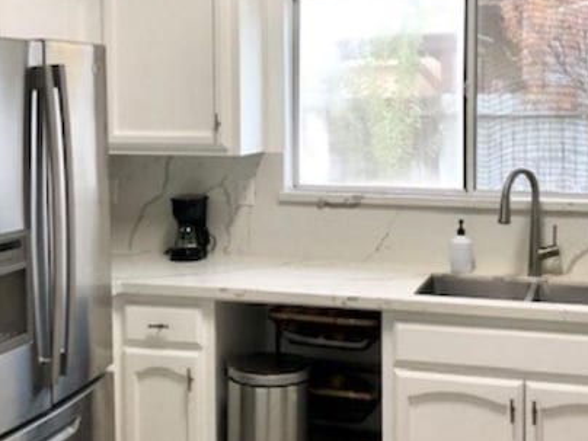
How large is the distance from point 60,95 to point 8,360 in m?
0.68

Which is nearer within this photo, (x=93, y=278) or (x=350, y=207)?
(x=93, y=278)

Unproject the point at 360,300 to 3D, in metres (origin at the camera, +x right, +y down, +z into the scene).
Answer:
(0.21, 0.25, 3.30)

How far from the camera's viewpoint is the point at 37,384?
2712mm

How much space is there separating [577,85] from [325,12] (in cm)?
98

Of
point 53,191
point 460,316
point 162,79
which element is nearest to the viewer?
point 53,191

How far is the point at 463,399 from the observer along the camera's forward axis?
323cm

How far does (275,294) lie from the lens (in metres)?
3.38

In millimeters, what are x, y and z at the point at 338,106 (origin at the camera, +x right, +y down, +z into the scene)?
(170, -434, 4075)

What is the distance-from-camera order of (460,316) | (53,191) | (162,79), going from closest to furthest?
(53,191)
(460,316)
(162,79)

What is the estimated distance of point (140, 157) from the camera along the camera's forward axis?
4.19 m

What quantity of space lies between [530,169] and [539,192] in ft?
0.53

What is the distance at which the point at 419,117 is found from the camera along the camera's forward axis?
13.0 ft

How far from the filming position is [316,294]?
335 cm

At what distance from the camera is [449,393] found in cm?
324

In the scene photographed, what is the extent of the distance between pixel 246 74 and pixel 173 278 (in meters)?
0.79

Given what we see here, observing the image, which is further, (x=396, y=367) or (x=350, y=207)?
(x=350, y=207)

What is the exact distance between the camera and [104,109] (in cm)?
304

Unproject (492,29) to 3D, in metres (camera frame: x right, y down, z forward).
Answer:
(0.71, -0.68, 3.84)

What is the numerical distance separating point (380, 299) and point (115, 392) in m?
0.98

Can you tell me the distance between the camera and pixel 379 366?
3.86 m

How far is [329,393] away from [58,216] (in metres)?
1.29

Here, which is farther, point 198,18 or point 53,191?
point 198,18
